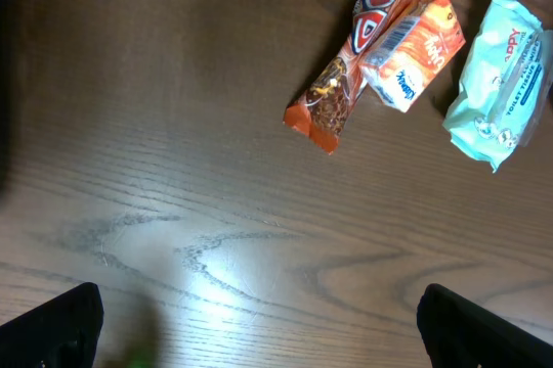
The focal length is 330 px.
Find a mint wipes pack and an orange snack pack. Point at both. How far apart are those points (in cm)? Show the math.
Mint wipes pack: pixel (516, 56), depth ≈ 25.0 cm
Orange snack pack: pixel (412, 52), depth ≈ 23.7 cm
Offset across the image ≈ 8.6 cm
Depth offset = 25.0 - 23.7 = 1.3 cm
Total distance = √(offset across the image² + depth offset²) = √(8.6² + 1.3²) = 8.7 cm
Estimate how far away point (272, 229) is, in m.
0.30
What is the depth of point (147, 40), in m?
0.25
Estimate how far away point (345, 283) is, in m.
0.33
